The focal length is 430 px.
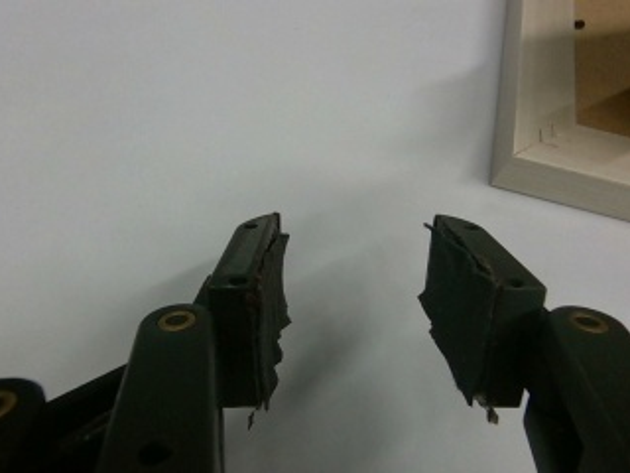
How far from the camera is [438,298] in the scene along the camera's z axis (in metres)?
0.095

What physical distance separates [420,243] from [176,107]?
0.111 m

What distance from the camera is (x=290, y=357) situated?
131mm

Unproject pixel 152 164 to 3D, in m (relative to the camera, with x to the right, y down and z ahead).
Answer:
(-0.061, -0.027, 0.160)

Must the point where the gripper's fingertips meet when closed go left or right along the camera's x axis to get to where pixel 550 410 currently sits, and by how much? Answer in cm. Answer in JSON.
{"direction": "right", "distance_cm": 2.7}

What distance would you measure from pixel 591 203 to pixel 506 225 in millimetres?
35

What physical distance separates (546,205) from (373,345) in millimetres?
87

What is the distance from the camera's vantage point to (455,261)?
0.287 ft

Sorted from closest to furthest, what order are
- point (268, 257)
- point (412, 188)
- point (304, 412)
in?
point (268, 257)
point (304, 412)
point (412, 188)

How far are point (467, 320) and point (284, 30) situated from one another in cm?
16.7

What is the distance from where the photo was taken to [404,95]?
0.601 feet

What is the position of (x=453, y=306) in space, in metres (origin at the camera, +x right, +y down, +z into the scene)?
(0.028, 0.014, 0.087)

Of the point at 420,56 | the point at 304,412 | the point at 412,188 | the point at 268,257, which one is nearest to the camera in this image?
the point at 268,257

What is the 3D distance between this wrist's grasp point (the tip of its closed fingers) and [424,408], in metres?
0.050

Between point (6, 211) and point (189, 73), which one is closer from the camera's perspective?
point (6, 211)

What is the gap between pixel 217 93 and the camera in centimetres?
17.8

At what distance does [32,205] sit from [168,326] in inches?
4.42

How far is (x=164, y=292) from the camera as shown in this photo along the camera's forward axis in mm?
138

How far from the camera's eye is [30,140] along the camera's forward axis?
0.162 metres

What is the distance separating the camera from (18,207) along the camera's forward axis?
0.149 meters

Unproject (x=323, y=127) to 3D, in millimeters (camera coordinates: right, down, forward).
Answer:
(4, -44, 173)

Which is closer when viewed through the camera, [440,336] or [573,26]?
[440,336]

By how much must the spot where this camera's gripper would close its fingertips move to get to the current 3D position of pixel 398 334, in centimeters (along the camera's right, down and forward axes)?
(1.6, 2.3, 2.2)

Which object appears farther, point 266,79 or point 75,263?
point 266,79

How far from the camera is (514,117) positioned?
16.1cm

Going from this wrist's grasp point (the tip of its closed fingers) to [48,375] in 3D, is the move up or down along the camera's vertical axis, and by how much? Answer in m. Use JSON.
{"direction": "down", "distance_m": 0.033}

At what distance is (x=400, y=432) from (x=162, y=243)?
97mm
